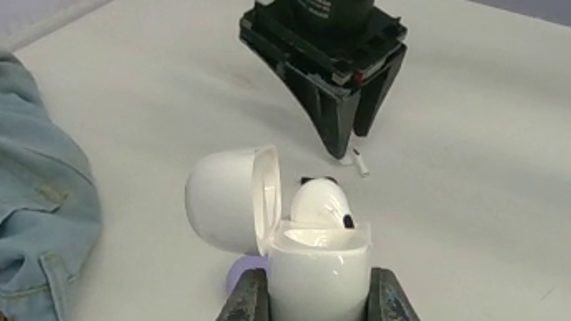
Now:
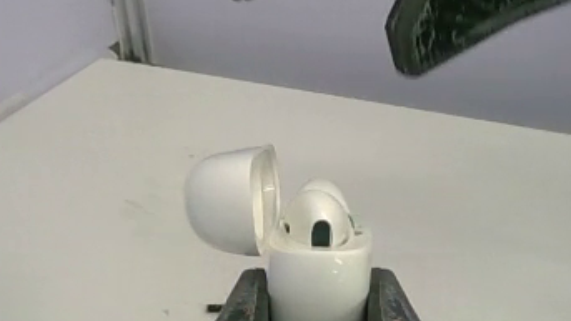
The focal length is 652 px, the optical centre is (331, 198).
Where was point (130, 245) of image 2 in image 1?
[237, 115]
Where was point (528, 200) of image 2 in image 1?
out of view
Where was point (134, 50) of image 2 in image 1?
out of view
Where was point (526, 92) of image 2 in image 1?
out of view
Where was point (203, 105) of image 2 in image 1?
out of view
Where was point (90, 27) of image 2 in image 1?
out of view
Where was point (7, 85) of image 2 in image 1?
out of view
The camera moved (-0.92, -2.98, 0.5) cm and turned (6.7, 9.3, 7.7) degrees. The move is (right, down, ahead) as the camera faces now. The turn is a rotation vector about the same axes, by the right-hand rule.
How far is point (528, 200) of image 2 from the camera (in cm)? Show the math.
Match in image 1: out of view, so can't triangulate
Depth by eye ≈ 61.5 cm
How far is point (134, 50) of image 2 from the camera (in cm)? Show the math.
Match in image 1: out of view, so can't triangulate
Depth by eye ≈ 93.0 cm
